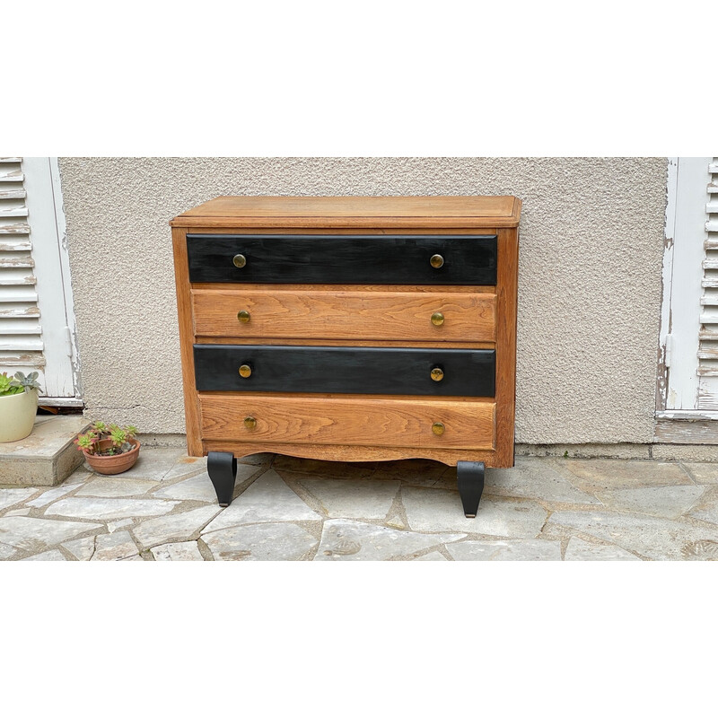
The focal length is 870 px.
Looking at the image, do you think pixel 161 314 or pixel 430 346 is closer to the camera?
pixel 430 346

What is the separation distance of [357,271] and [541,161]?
1.04 m

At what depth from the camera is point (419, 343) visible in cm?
310

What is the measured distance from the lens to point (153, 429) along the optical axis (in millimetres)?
4027

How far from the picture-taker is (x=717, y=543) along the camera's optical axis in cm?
303

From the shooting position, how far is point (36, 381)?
3.95 m

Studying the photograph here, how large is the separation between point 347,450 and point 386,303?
58 cm

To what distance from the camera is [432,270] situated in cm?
302

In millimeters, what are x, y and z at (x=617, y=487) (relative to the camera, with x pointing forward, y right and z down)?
(3525, 1047, 523)

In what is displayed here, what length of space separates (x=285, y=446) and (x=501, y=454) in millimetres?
803

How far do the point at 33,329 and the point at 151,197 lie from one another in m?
0.84

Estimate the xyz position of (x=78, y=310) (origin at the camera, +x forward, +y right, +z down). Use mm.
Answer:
(3930, -1269, -221)

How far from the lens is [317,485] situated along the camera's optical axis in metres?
3.57

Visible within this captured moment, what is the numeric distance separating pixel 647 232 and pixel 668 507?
112cm

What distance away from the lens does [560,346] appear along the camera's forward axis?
12.3 ft

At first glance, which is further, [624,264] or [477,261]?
[624,264]

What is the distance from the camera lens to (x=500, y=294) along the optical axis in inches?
118

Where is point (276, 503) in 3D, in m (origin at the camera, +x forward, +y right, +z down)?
(3.42, -0.32, 0.57)

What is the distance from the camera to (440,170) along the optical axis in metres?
3.62

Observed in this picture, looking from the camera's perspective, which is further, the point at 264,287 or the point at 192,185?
the point at 192,185

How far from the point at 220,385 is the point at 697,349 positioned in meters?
2.01
